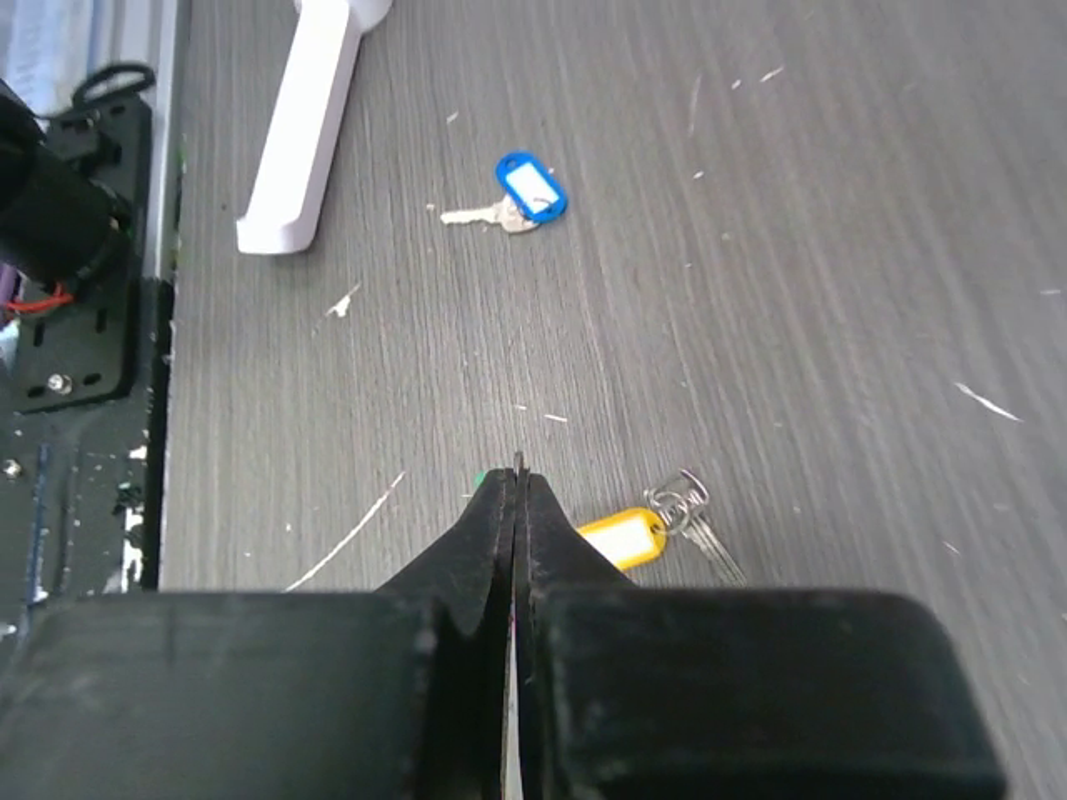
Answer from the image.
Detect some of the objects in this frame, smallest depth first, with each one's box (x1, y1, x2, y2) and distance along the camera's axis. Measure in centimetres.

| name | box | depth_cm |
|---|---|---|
| key with blue tag | [495, 152, 567, 225] | 32.4 |
| white plastic handle | [237, 0, 392, 255] | 32.9 |

